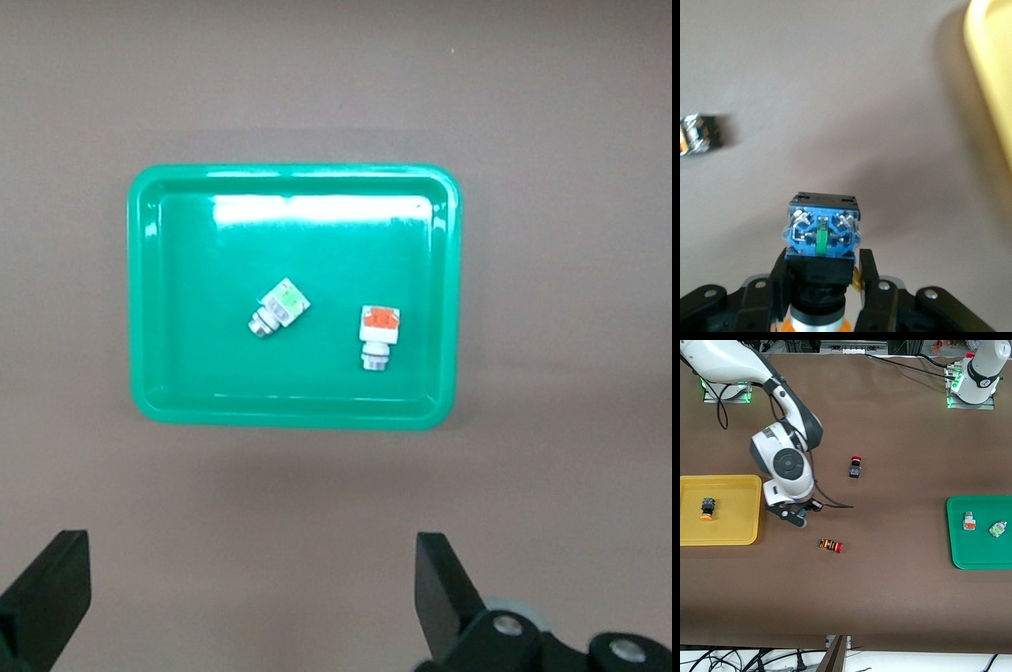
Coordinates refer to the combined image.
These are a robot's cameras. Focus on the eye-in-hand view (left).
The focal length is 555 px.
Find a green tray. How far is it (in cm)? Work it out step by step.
Pixel: (292, 173)
Edges: (127, 297), (460, 297)
Size in pixels = 460 - 127 = 333 px
Actual size ≈ 33.6 cm
Depth = focal length * actual size / size in pixels = 555 * 33.6 / 333 = 56.0 cm
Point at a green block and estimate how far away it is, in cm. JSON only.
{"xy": [284, 306], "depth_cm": 55.6}
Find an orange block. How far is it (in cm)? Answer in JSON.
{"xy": [376, 333], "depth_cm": 55.1}
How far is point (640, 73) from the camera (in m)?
0.534
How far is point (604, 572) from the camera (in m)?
0.590
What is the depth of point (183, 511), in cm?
61.9
